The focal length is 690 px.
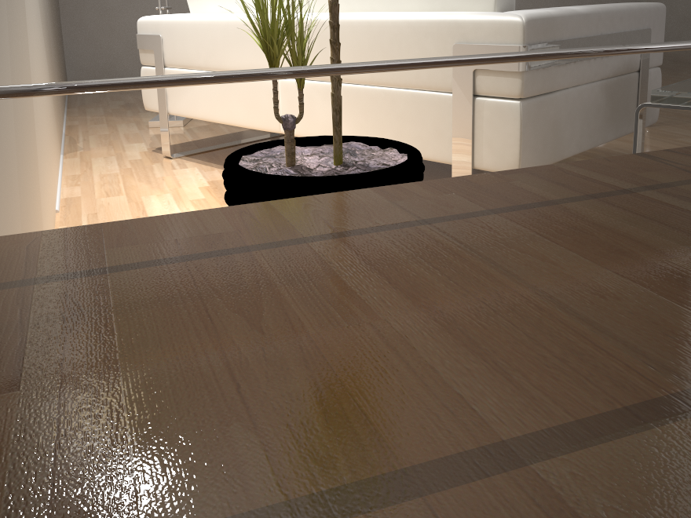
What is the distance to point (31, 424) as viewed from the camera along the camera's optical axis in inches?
12.1

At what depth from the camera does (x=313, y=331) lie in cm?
38

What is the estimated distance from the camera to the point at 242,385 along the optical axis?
0.33 meters

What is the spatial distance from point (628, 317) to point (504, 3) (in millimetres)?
1561

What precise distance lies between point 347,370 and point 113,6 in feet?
19.0

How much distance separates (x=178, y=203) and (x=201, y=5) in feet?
3.02

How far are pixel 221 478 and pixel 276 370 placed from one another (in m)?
0.08

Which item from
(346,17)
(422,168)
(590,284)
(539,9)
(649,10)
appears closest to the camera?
(590,284)

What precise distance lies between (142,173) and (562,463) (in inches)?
96.4

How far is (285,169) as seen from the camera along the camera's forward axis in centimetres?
122

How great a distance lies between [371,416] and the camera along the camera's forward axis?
0.31 metres

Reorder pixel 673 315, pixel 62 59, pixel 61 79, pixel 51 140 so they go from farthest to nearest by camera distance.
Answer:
pixel 62 59 → pixel 61 79 → pixel 51 140 → pixel 673 315

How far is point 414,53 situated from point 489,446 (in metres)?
1.61

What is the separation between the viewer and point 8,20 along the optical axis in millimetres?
1182

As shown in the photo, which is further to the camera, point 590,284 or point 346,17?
point 346,17

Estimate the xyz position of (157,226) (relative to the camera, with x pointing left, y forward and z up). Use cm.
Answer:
(15, 55, 3)

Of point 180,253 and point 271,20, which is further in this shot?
point 271,20

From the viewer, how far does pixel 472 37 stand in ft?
5.38

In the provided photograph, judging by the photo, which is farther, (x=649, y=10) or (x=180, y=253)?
(x=649, y=10)

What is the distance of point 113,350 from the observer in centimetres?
37

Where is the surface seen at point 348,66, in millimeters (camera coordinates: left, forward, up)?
(-3, 559, 160)

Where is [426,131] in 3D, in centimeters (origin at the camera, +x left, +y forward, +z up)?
(-22, 182, 34)

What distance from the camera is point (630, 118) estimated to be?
6.83 feet
